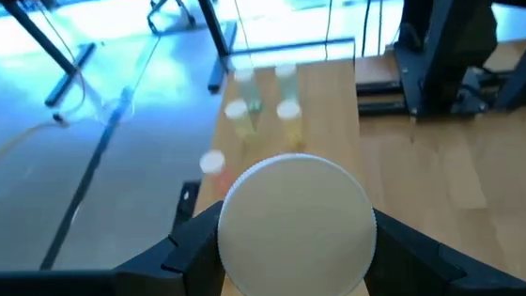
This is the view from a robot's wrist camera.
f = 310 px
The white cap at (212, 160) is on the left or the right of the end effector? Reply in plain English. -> The side of the gripper that the white cap at (212, 160) is on is the left.
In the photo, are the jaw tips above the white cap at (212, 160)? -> No.
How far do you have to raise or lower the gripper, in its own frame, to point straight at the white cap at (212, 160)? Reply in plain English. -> In gripper coordinates, the vertical correction needed to align with the white cap at (212, 160) is 5.0 centimetres down.
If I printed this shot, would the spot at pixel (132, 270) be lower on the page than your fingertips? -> Yes.
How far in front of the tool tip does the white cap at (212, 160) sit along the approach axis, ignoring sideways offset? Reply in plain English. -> The axial distance from the jaws to the white cap at (212, 160) is 20.7 centimetres.
